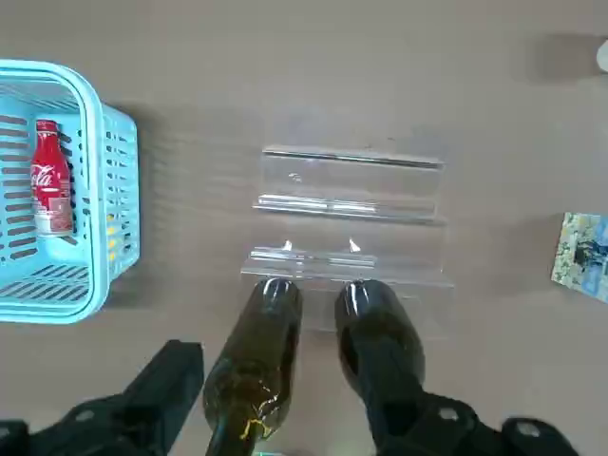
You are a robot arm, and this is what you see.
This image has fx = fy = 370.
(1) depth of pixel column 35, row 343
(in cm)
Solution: 67.5
